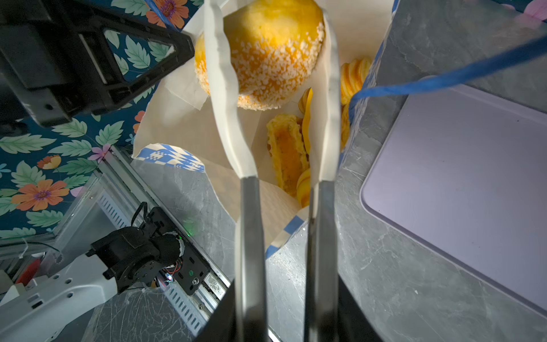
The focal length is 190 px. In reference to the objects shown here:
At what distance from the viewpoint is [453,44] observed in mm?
366

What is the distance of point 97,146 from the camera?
0.493 metres

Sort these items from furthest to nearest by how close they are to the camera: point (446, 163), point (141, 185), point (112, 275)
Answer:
point (141, 185) → point (446, 163) → point (112, 275)

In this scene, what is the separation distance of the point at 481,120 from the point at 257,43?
1.421 ft

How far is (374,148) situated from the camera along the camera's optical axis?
14.66 inches

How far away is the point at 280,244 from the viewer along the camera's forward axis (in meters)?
0.124

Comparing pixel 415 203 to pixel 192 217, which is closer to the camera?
pixel 415 203

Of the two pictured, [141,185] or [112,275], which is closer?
[112,275]

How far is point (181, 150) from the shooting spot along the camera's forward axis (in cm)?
16.5

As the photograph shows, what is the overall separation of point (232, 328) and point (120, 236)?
371mm

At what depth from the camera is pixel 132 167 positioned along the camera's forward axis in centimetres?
49.7

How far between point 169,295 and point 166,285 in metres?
0.019

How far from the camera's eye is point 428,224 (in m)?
0.335

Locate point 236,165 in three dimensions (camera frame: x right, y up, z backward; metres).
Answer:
(-0.018, 0.000, -0.071)

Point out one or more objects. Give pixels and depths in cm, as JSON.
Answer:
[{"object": "lilac tray", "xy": [458, 177], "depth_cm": 33.3}]

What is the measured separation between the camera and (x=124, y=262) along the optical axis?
0.292 meters

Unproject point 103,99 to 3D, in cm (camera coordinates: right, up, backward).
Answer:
(-13.2, 4.4, -13.8)

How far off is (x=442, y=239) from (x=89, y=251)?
564 mm
